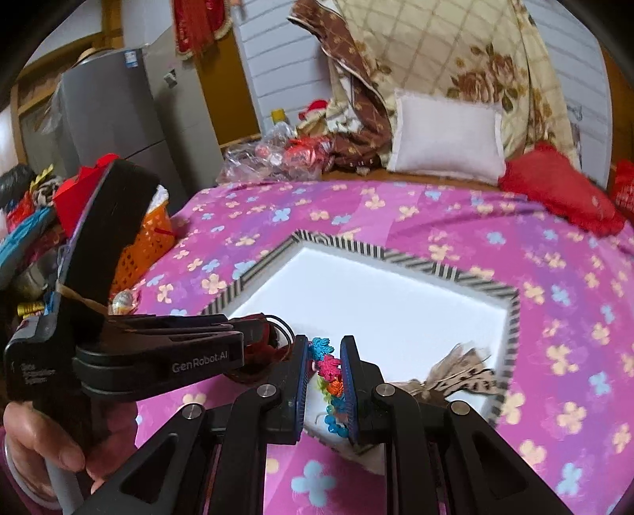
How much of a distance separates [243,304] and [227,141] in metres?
1.280

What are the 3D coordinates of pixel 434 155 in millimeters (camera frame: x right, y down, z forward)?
(366, -400, 642)

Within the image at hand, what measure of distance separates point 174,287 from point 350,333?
333mm

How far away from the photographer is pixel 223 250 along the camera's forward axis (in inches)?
18.62

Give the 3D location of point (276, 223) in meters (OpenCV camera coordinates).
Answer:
(-0.090, -0.124, 0.506)

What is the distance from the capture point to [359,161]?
0.747 metres

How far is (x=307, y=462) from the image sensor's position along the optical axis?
168 millimetres

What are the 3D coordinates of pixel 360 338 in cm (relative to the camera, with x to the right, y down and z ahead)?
(4.5, 6.1, 25.6)

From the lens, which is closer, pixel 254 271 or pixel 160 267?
pixel 254 271

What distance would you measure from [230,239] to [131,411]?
0.452 m

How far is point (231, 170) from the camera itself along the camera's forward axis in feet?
2.563

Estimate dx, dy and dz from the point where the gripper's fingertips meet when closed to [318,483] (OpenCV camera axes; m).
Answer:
(-0.001, 0.131, 0.023)

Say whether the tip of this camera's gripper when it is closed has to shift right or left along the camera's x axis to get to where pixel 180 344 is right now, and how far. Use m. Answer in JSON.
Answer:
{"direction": "left", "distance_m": 0.057}

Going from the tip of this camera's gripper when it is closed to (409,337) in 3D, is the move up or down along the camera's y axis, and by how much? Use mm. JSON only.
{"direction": "down", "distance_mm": 23}

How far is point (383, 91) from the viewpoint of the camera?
69.0 cm

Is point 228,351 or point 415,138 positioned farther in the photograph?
point 415,138

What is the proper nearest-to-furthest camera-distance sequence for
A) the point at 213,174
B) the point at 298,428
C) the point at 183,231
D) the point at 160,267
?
the point at 298,428
the point at 160,267
the point at 183,231
the point at 213,174

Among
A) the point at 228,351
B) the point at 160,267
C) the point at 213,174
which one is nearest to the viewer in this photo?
the point at 228,351

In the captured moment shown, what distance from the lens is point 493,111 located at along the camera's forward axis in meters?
0.561

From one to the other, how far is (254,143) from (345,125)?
1.217 ft

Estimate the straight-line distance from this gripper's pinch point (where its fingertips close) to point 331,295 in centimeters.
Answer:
18.5

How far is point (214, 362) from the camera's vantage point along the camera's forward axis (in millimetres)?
102

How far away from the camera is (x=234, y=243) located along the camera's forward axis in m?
0.482

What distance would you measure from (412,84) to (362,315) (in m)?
0.924

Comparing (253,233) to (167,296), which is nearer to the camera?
(167,296)

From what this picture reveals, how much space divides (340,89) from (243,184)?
541 millimetres

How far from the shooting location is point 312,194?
60.0 cm
